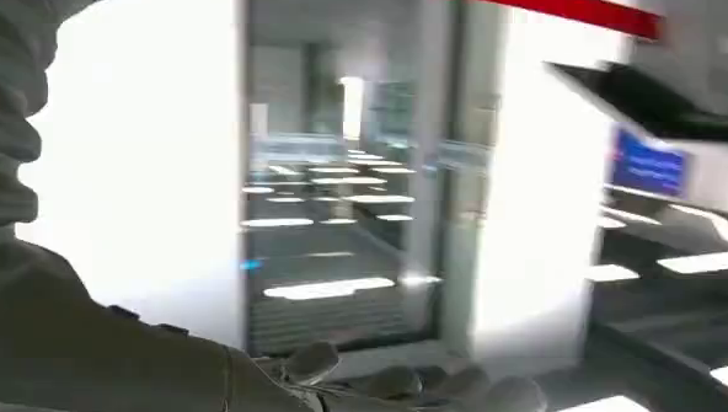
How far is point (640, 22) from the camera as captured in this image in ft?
3.444

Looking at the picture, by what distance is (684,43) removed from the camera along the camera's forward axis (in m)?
0.951

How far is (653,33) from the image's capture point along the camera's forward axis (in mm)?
1020

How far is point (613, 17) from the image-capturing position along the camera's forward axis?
1039 mm

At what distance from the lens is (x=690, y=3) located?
3.065 ft
